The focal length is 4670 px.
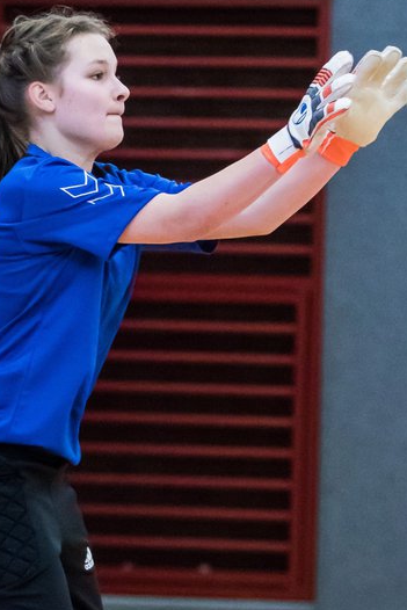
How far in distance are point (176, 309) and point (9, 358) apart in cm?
1242

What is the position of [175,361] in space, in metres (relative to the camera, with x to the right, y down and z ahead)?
(-0.12, 0.25, 20.84)

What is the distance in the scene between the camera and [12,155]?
8.92 meters

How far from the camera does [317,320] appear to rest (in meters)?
20.5

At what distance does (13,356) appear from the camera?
27.9 ft

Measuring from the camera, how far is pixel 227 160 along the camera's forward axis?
20486 millimetres

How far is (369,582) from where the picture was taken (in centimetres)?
2037

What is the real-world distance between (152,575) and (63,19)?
11905 millimetres

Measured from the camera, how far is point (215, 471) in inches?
825

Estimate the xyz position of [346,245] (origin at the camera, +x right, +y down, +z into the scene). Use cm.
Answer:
(62, -26, 2041)

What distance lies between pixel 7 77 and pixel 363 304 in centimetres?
1158

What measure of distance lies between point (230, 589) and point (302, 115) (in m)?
12.6

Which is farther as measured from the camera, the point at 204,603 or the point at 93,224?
the point at 204,603

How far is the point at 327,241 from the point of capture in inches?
805

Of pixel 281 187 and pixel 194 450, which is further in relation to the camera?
pixel 194 450

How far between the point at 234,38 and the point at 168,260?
1.08 metres

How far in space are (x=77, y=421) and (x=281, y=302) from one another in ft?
39.1

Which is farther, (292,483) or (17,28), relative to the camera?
(292,483)

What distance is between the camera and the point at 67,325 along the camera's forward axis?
846cm

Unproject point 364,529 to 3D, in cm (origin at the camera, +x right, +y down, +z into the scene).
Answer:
(70, 98, 2039)

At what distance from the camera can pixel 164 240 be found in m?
8.31
